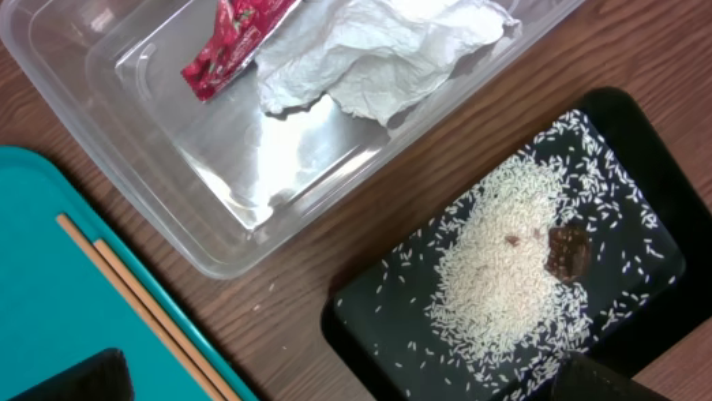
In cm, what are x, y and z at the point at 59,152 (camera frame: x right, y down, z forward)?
(-22.1, -3.6, 32.1)

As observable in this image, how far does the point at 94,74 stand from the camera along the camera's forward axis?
307 mm

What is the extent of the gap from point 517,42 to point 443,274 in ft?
0.59

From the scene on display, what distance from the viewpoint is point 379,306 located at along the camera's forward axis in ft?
1.14

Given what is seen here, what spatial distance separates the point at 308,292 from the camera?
1.128 feet

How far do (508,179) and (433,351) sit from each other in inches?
5.83

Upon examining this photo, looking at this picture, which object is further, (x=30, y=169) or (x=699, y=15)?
(x=699, y=15)

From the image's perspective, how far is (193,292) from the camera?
0.34 metres

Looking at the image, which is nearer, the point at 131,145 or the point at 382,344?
the point at 131,145

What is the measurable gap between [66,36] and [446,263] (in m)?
0.30

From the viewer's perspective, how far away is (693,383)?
37.6 centimetres

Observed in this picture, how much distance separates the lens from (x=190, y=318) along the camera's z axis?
33.6 centimetres

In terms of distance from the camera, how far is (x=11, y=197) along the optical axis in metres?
0.32

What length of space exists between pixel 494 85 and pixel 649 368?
0.886 ft

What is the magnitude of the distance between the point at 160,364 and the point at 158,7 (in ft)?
0.87

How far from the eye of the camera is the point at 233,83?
1.068ft

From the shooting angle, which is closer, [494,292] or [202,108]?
[202,108]

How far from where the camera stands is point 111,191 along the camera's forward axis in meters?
0.33

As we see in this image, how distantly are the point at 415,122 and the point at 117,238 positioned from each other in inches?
9.15

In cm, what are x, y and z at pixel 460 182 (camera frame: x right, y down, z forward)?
(8.1, -1.4, 34.9)

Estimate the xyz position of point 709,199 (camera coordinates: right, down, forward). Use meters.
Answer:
(0.287, 0.000, 0.366)
